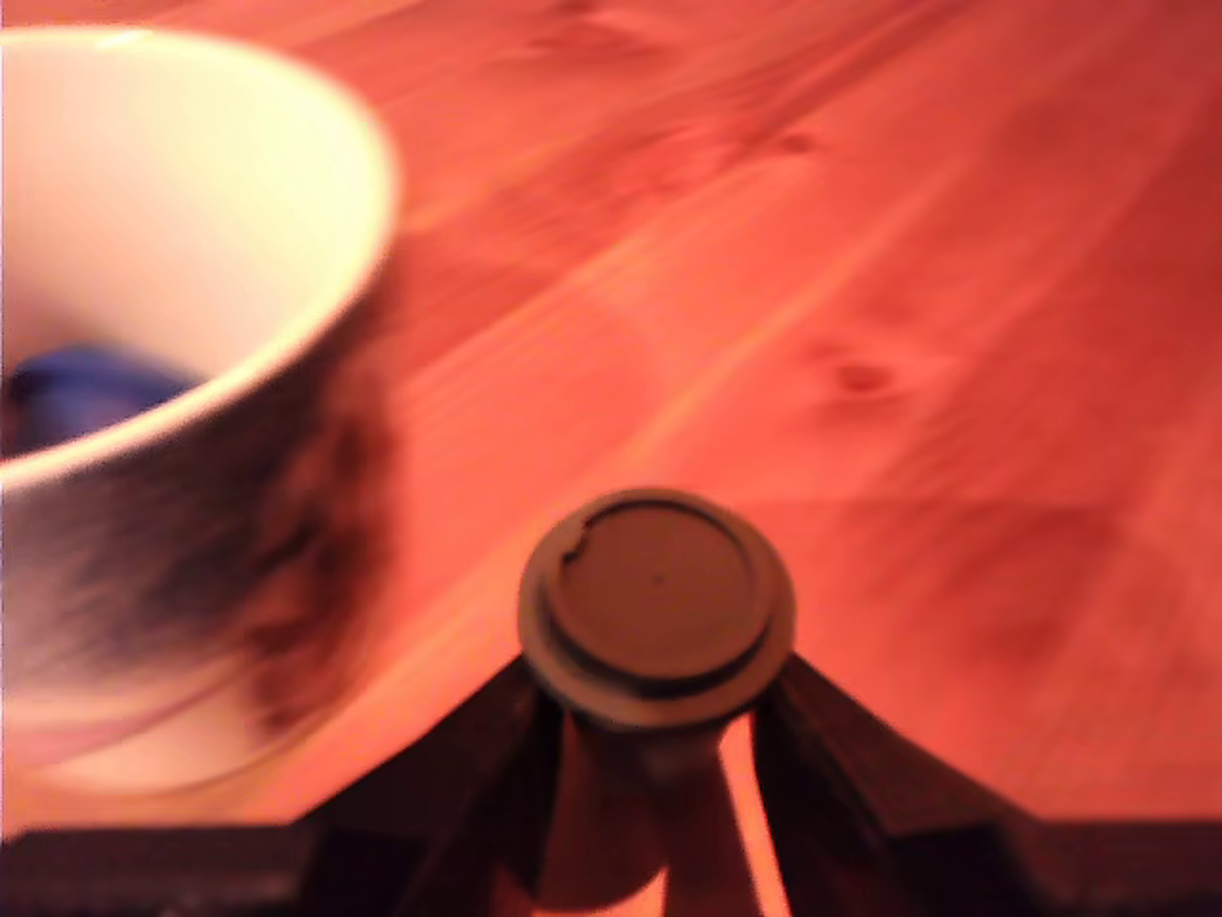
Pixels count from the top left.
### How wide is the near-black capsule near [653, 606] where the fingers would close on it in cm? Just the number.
3.3

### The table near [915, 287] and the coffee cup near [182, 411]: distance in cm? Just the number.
19.9

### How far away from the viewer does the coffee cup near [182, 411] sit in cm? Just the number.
7.8

